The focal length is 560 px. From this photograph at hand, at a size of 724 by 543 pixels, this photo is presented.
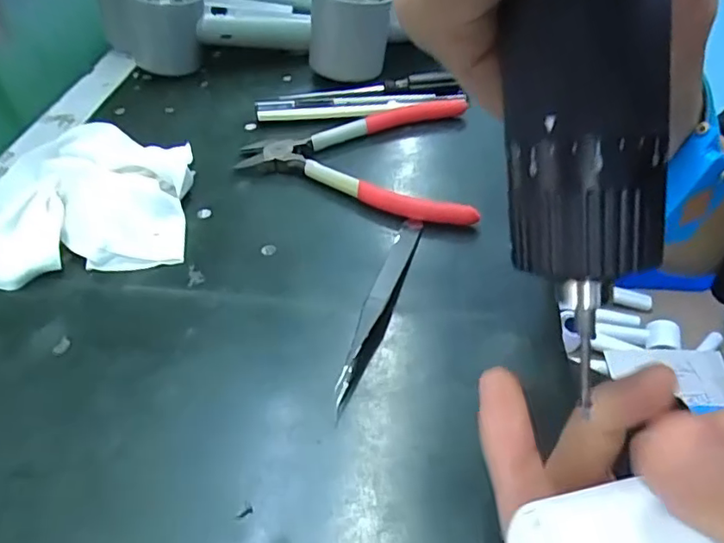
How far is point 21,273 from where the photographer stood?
0.904ft

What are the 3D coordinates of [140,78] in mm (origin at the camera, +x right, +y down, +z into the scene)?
(-180, -157, 448)

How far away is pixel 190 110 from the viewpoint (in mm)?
404

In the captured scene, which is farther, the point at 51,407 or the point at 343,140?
the point at 343,140

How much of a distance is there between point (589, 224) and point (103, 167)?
0.879ft

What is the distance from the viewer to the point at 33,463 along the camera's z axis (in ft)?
0.692

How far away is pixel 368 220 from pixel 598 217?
190mm

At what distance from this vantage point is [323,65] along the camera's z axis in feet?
1.546

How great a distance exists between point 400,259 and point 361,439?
95 millimetres

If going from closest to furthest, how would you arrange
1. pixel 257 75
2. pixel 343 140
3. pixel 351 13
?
pixel 343 140, pixel 351 13, pixel 257 75

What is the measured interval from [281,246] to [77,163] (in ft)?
0.405

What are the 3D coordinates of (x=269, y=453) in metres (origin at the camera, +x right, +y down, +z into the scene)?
(-0.035, 0.069, 0.211)

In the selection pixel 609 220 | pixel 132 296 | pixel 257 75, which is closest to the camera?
pixel 609 220

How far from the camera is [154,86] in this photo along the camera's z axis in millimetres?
433

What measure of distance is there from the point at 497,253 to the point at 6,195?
0.266 metres

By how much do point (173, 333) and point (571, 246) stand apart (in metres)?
0.188

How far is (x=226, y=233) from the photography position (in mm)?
308

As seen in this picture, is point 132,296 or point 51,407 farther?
point 132,296

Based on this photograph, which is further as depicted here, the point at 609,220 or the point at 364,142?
the point at 364,142

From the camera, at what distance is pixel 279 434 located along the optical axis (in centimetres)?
21.7

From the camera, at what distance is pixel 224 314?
0.851 ft

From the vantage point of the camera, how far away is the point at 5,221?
0.296 meters

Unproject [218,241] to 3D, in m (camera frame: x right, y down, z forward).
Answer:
(-0.078, -0.016, 0.302)
